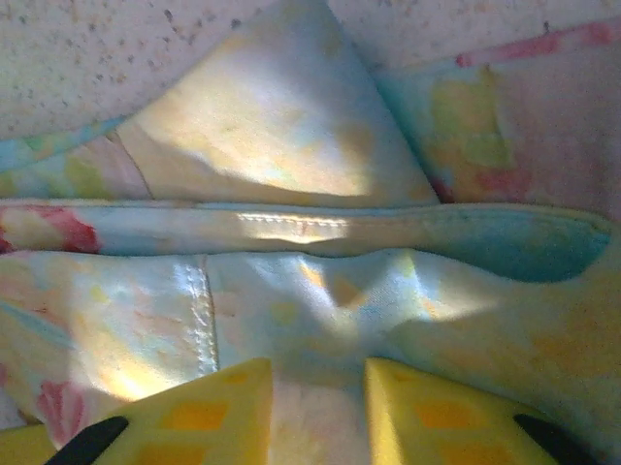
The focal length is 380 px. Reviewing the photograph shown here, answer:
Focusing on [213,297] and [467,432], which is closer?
[467,432]

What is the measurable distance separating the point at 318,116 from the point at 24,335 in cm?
16.3

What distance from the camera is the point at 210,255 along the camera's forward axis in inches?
4.43

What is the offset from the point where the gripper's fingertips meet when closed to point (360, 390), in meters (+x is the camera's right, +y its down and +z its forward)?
(0.011, 0.005, 0.004)

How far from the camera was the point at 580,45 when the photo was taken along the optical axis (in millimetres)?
70

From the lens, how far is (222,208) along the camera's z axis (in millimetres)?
107

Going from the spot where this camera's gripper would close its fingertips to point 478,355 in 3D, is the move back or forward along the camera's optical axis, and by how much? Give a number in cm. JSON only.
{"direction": "back", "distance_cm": 1.8}

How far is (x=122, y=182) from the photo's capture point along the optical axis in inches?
5.03

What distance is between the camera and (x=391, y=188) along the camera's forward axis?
86 millimetres

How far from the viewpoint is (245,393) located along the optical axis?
0.072 m

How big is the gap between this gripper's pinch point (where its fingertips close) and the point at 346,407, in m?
0.015

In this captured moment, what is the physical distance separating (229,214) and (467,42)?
0.071 metres

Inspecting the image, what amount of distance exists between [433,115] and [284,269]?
0.170ft

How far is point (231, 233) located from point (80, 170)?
0.073 metres

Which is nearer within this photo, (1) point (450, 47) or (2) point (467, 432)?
(2) point (467, 432)

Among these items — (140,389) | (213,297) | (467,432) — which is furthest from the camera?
(140,389)

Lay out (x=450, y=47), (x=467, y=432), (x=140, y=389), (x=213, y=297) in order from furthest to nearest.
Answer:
1. (x=140, y=389)
2. (x=213, y=297)
3. (x=450, y=47)
4. (x=467, y=432)

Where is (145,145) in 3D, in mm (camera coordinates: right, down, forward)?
(-52, -28, 118)

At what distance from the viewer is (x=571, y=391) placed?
6.5cm

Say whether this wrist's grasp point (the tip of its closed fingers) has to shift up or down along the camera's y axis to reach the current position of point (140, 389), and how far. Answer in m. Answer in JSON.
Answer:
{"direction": "down", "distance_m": 0.022}

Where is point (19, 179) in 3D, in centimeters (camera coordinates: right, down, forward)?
(-11.8, -2.3, 15.2)

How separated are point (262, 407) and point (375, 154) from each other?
0.061m

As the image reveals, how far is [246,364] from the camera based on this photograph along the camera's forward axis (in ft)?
0.280

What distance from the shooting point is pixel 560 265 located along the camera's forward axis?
0.243 ft

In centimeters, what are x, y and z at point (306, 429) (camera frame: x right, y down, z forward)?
(-0.2, 5.4, 10.5)

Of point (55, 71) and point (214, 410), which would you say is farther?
point (55, 71)
